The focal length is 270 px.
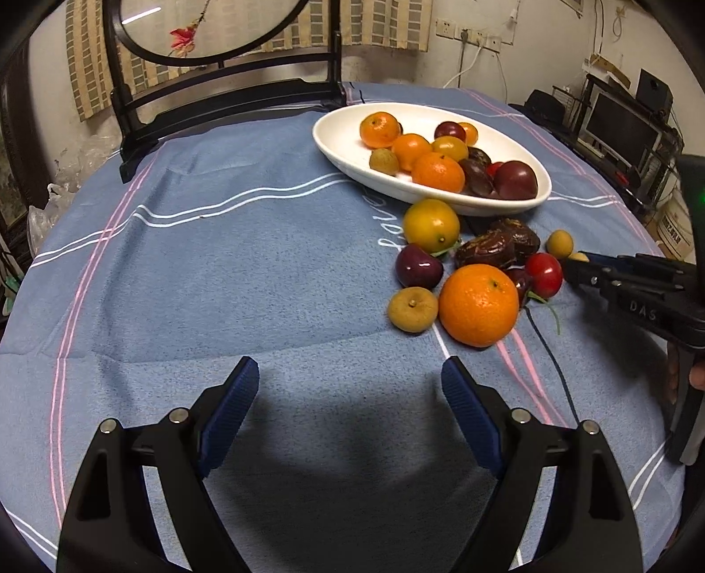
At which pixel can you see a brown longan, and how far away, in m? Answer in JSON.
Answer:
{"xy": [412, 308], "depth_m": 0.134}

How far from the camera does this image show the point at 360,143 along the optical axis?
27.6 centimetres

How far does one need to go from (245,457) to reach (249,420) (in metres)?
0.019

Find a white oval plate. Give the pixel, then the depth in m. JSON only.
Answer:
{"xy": [344, 140], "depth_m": 0.271}

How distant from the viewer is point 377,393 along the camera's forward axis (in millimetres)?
125

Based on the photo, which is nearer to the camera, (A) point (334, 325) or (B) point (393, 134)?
(A) point (334, 325)

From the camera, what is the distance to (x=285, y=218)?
0.201 metres

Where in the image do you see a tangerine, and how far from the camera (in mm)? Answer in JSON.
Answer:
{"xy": [478, 299], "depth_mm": 121}

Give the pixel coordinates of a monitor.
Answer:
(623,127)

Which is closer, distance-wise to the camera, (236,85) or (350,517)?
(350,517)

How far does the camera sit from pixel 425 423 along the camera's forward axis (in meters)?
0.115

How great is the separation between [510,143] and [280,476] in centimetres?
40.3

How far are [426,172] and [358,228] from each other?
0.071 metres

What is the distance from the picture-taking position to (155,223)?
198 mm

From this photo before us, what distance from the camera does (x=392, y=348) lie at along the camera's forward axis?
5.51 inches

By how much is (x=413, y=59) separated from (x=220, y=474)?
1290 mm

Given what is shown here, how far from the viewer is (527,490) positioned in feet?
0.130

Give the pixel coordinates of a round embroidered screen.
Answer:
(211, 30)

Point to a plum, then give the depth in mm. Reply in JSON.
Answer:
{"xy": [418, 265], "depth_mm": 150}

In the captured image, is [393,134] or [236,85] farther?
[236,85]

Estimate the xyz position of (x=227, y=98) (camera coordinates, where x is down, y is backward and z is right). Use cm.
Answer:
(-28.6, -30.8, -18.8)

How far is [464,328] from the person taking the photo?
126 millimetres

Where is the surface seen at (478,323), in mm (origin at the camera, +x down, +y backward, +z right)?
(18, -122, 61)
